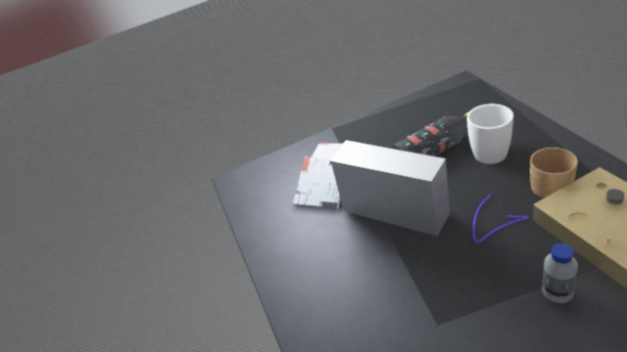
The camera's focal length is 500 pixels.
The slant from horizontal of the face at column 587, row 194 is 0°.
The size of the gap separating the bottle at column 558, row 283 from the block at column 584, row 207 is 0.06 meters.
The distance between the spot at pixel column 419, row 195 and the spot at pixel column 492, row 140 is 0.24 meters.
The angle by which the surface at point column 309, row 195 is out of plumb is 67°.
